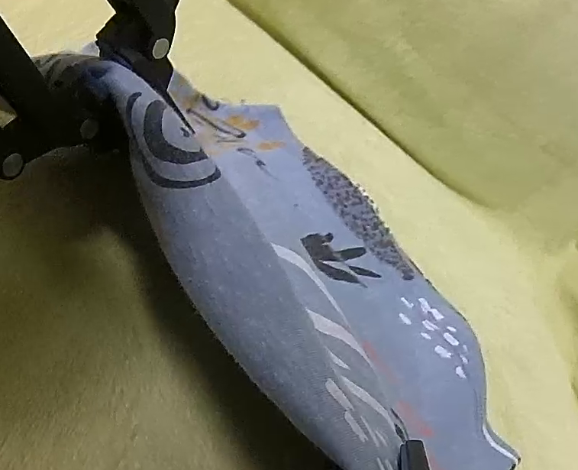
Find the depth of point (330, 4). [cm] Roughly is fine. I'd estimate 52 centimeters.
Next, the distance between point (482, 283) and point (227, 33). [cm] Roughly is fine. I get 34 centimeters.
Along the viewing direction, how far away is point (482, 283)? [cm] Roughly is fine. Somewhere near 53 centimeters.
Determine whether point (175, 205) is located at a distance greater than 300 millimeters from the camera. No
